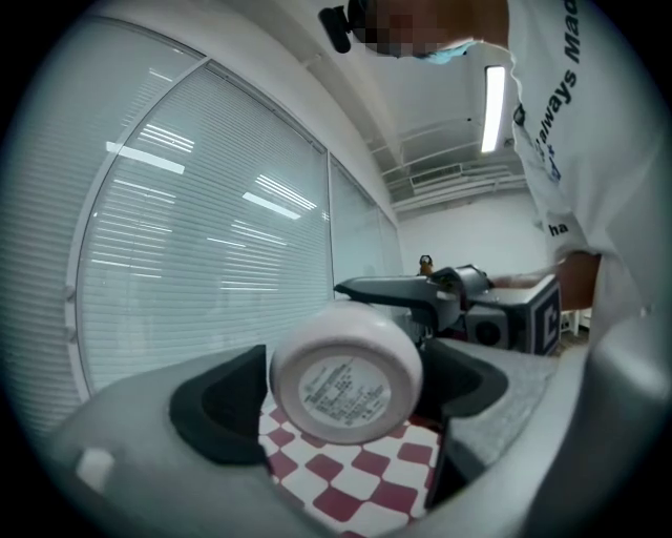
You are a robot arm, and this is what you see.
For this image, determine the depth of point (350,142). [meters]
It's 1.681m away.
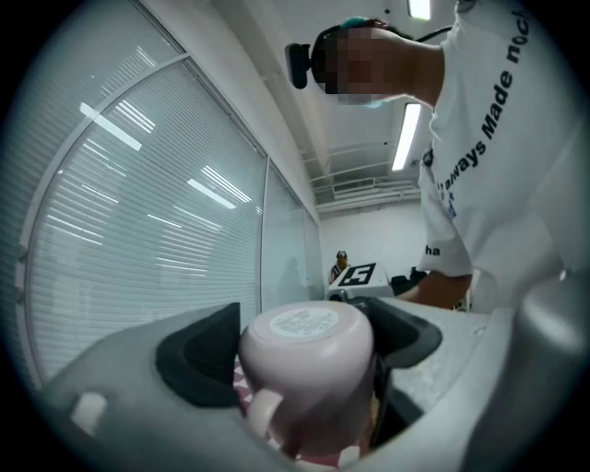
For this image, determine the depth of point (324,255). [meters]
It's 3.344m away.
